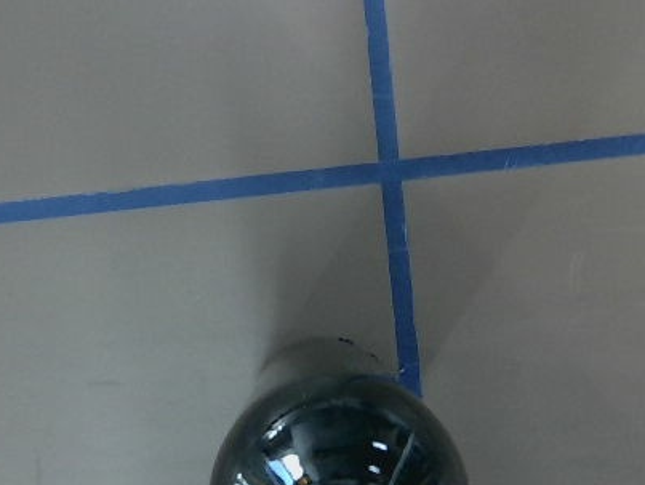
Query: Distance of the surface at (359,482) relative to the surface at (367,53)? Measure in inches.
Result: approximately 9.1 inches
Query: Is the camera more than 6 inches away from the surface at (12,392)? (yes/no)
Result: yes
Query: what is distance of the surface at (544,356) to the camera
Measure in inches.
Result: approximately 13.9 inches
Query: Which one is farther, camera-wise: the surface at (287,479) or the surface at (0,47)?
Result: the surface at (0,47)
